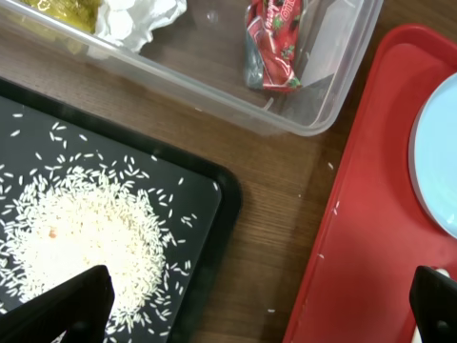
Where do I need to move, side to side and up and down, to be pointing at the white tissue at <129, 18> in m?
left 0.093, up 0.075

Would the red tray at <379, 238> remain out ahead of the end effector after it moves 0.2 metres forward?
no

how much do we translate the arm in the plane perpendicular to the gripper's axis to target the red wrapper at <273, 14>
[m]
right 0.008, up 0.077

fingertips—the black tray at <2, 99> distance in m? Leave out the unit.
0.242

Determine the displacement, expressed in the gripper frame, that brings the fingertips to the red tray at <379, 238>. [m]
right 0.114, down 0.120, forward 0.173

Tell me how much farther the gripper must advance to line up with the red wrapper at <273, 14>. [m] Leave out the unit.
0.208

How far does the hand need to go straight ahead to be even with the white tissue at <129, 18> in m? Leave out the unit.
0.166

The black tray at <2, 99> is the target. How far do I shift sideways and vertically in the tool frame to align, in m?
left 0.189, up 0.022

